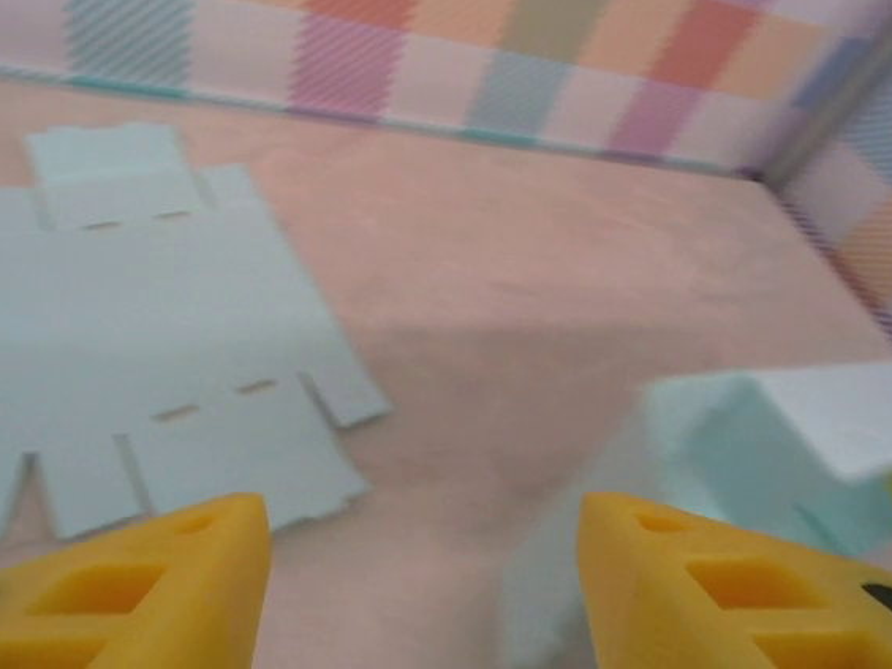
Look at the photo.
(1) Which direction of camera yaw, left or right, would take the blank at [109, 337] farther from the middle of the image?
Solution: Right
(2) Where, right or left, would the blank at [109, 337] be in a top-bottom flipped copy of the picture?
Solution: Left
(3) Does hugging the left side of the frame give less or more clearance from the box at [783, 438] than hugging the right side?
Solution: More
